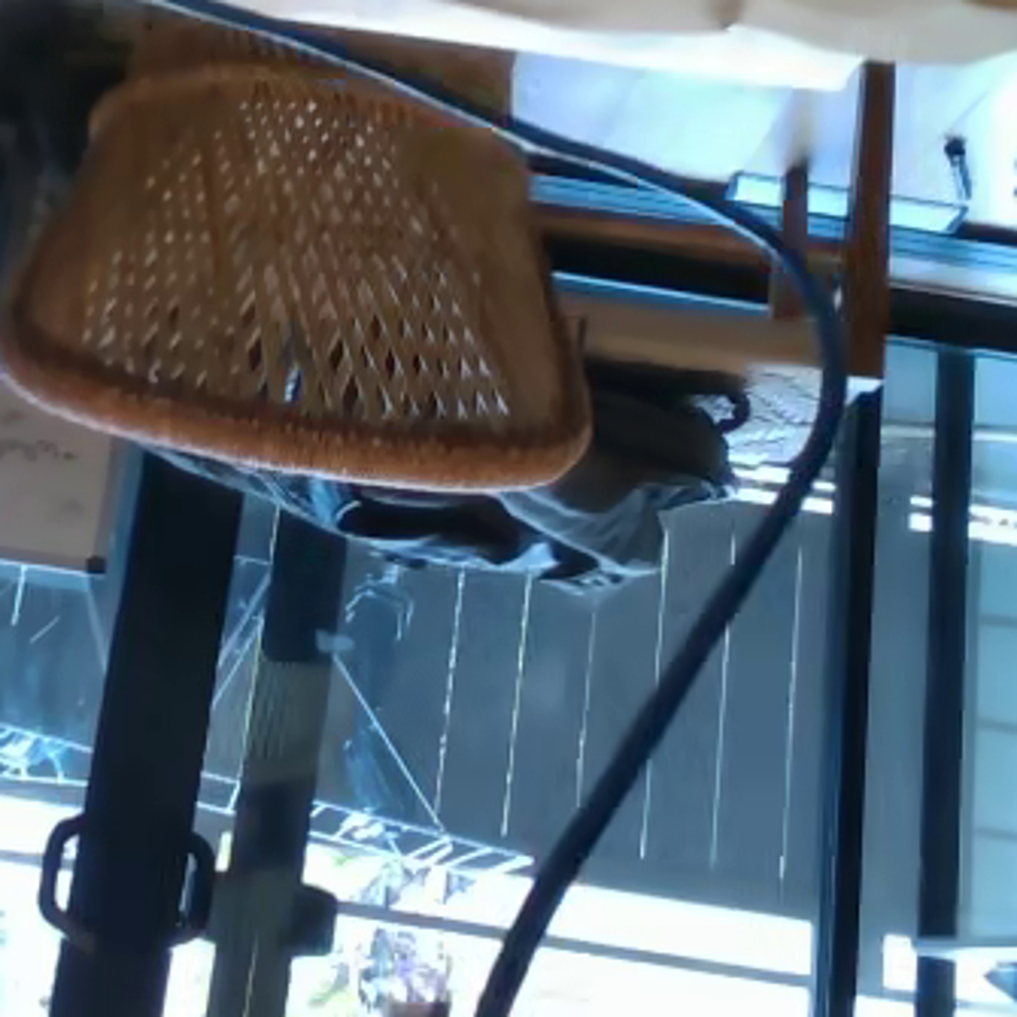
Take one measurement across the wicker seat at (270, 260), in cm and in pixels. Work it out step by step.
Physical size ≈ 43.5 cm
Opposite edges: (50, 213), (566, 325)
Apparent size = √((566 − 50)² + (325 − 213)²) = 528 px
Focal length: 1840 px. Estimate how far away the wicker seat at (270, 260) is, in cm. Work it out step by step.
Depth = focal length × physical size / apparent size = 1840 × 43.5 / 528 = 151.6 cm
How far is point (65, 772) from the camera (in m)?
2.989
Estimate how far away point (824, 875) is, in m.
2.541
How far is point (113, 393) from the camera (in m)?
1.385
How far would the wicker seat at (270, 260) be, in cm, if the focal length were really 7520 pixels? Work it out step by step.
Depth = focal length × physical size / apparent size = 7520 × 43.5 / 528 = 619.5 cm
